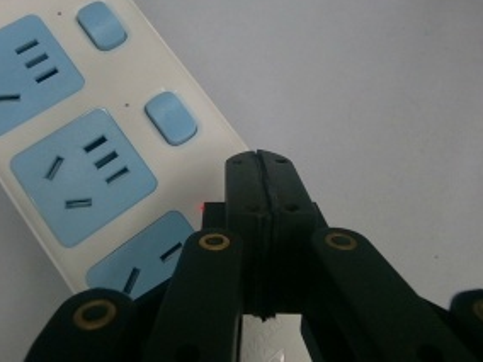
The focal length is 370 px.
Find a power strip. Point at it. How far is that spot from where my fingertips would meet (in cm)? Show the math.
Where the fingertips would meet: pixel (252, 182), depth ≈ 11.4 cm
Power strip: pixel (107, 140), depth ≈ 12.1 cm
Forward = object depth - fingertip depth = 12.1 - 11.4 = 0.7 cm
Right of the fingertips ≈ -4.7 cm
Down from the fingertips ≈ -1.3 cm
Straight-line distance = sqrt(forward^2 + right^2 + down^2) = sqrt(0.7^2 + (-4.7)^2 + (-1.3)^2) = 4.9 cm
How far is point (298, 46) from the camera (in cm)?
17.3
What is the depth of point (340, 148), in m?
0.163
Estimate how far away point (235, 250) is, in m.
0.068
